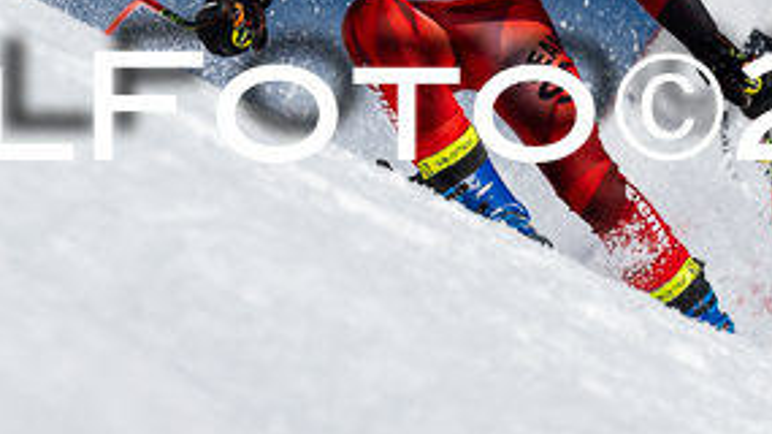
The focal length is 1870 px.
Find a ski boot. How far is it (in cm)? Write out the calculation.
Position in the image: (475, 185)
Edge pixels: (437, 153), (551, 242)
Span in the image = sqrt((551 - 437)**2 + (242 - 153)**2) = 145 px
Physical span ~ 27.5 cm
Depth = focal length * physical span / span in the image = 1870 * 27.5 / 145 = 354.7 cm
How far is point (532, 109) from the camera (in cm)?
370.8
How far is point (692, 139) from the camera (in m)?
4.741
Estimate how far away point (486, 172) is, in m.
3.599
